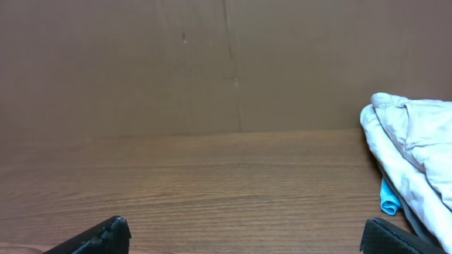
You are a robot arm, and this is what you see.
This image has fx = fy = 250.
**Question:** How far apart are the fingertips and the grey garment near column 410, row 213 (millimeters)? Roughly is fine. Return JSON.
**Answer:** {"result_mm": 299}

